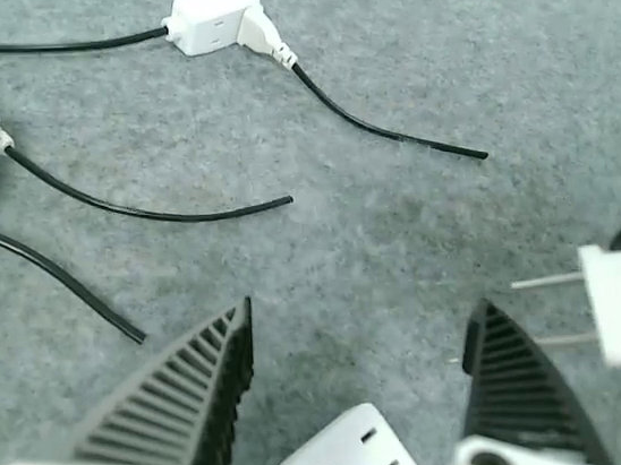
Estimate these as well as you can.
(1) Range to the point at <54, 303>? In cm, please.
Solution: approximately 18.7 centimeters
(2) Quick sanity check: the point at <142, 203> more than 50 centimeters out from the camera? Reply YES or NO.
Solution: NO
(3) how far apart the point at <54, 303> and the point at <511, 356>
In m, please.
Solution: approximately 0.161 meters
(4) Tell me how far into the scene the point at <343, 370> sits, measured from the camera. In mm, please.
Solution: approximately 204 millimeters
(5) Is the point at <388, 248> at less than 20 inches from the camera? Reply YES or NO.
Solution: YES
